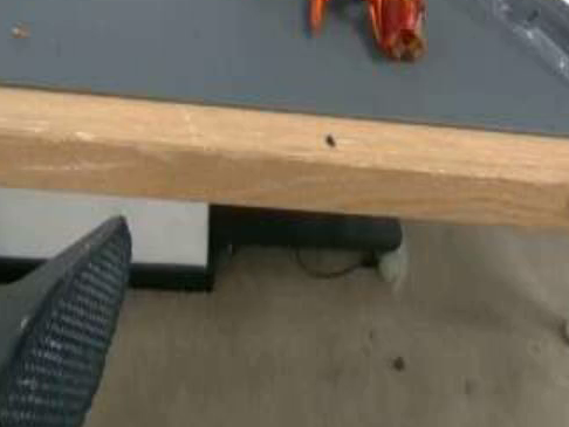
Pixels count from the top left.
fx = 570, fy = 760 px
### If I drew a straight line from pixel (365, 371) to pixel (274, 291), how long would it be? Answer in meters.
0.237 m

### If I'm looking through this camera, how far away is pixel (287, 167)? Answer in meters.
0.238 m

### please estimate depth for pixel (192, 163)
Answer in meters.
0.235 m

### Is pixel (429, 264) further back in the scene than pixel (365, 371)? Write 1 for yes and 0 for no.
1

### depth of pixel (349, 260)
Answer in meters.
1.315 m

